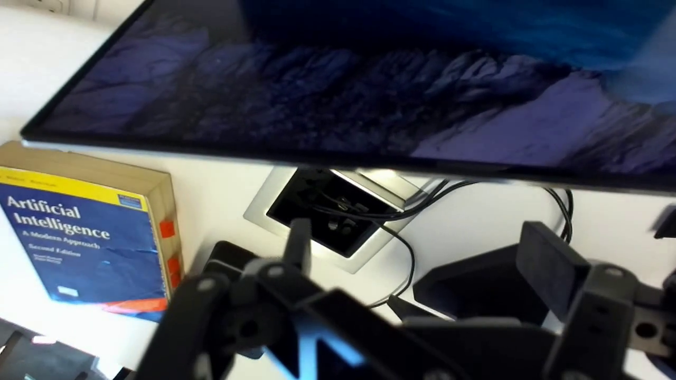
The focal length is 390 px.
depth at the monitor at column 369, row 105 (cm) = 15.3
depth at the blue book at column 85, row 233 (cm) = 45.3
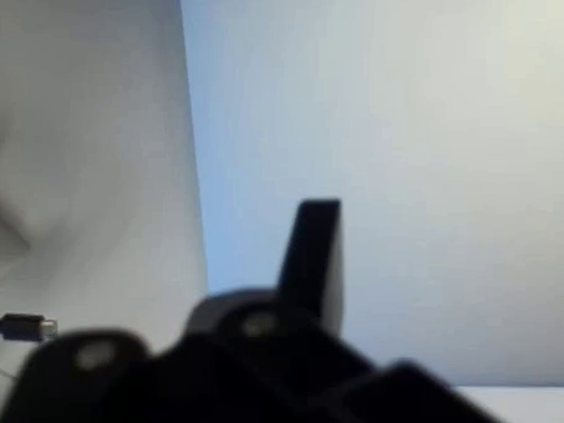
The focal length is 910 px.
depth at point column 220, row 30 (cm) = 35.7
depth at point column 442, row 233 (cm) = 37.3
